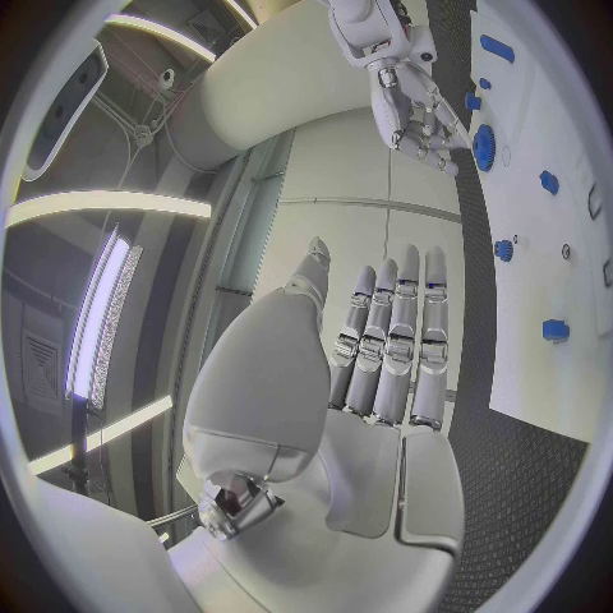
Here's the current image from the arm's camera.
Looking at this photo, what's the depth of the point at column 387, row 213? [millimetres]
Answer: 966 mm
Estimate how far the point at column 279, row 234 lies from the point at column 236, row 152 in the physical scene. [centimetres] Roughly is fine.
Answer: 129 cm
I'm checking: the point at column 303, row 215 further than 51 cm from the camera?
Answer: yep
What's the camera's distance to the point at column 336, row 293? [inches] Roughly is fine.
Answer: 41 in
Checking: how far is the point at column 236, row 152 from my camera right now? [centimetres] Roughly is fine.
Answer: 167 cm
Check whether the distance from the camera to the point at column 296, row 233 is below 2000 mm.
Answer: yep
